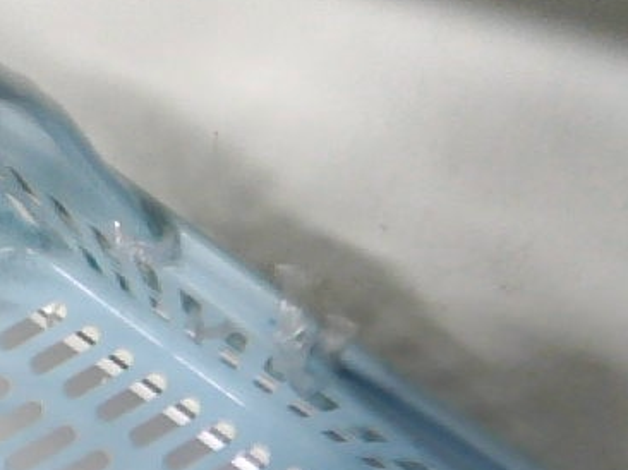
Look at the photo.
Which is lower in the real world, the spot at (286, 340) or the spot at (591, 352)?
the spot at (591, 352)
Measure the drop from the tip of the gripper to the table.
157 millimeters
